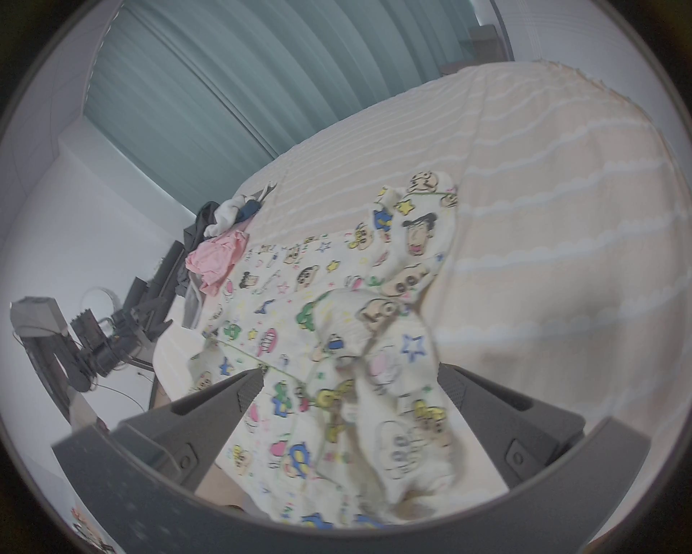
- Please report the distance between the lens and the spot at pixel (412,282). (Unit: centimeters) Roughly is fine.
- ~19 cm
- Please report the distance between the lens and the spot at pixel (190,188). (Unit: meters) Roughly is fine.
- ~1.67 m
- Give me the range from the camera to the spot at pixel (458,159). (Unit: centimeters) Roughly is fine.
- ~26 cm
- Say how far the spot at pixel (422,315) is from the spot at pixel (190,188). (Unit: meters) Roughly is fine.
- ~2.66 m
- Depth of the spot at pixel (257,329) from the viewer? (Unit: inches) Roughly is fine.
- ~12 in
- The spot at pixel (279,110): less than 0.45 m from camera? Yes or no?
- no
